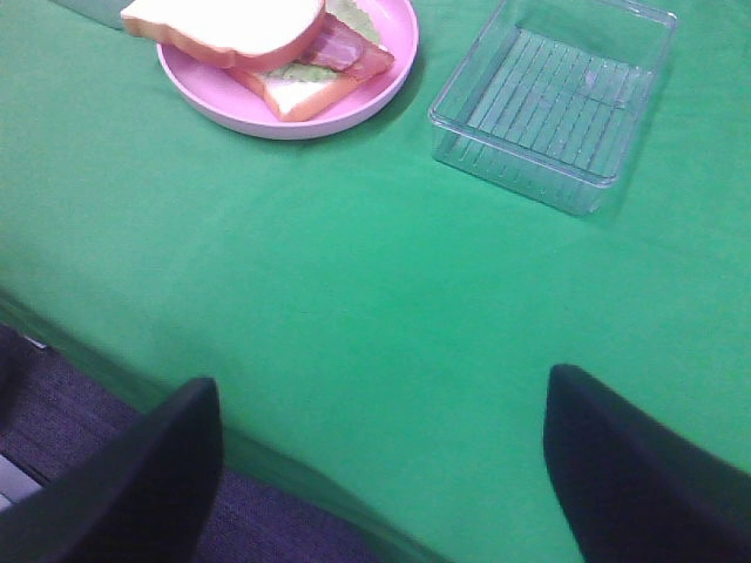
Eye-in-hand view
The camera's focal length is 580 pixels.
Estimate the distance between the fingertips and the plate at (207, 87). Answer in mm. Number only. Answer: 410
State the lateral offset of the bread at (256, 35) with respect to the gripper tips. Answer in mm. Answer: left by 80
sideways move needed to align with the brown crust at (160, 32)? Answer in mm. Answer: left by 153
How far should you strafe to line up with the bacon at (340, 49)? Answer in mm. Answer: left by 19
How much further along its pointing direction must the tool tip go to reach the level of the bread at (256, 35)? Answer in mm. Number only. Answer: 365
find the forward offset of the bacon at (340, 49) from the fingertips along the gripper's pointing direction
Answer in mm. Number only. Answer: 386
